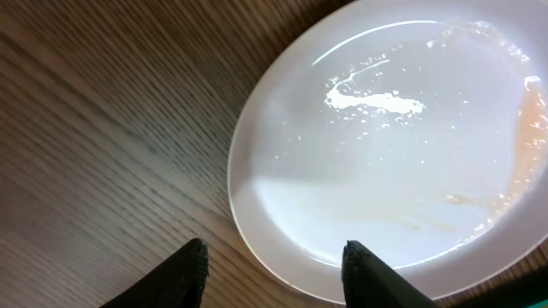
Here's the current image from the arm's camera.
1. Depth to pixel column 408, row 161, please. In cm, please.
15.7
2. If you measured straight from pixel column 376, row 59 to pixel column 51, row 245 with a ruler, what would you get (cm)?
23.3
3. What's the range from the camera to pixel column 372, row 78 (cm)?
13.6
